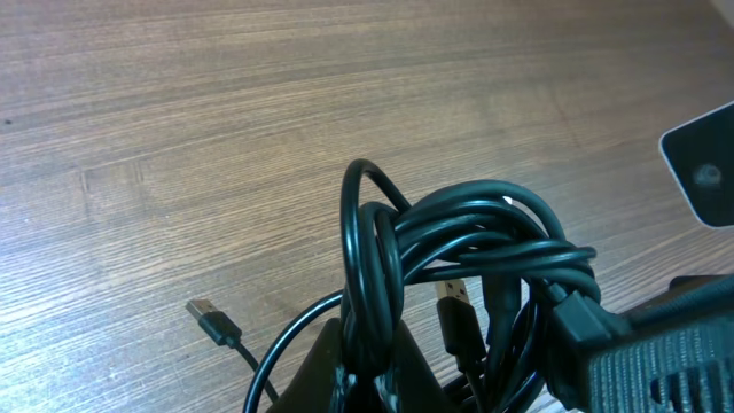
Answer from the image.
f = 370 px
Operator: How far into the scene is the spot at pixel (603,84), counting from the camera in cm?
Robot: About 47.7cm.
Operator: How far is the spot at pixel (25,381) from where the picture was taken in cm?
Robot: About 22.3cm.
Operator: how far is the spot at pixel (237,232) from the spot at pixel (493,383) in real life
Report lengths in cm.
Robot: About 22.6cm.
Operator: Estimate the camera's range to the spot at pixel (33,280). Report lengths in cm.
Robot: About 24.3cm.
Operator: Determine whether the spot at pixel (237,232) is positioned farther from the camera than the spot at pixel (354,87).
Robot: Nope.
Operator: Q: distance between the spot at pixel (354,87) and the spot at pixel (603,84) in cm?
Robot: About 33.8cm.
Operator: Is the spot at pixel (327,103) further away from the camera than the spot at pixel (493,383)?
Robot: Yep.
